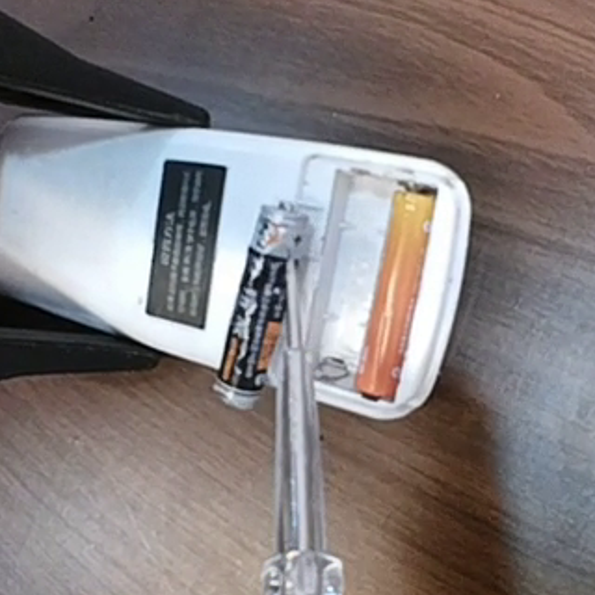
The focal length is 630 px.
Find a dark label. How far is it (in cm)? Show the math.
Position in the image: (194, 186)
Edge pixels: (175, 320), (195, 163)
Size in the image = sqrt((195 - 175)^2 + (320 - 163)^2) = 158 px
Physical size: about 3.6 cm
Distance from the camera = focal length * physical size / size in the image = 630 * 3.6 / 158 = 14.4 cm
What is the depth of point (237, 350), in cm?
11.8
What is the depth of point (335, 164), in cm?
12.7
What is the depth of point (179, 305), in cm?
14.2
